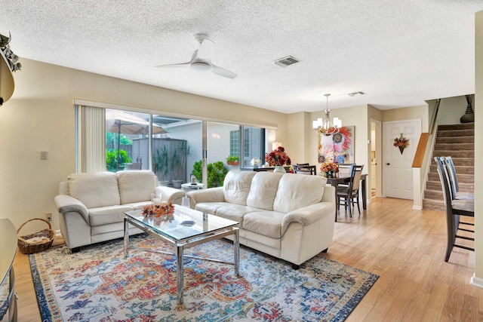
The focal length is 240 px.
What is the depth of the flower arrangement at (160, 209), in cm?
275.4
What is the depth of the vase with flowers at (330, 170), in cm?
455.1
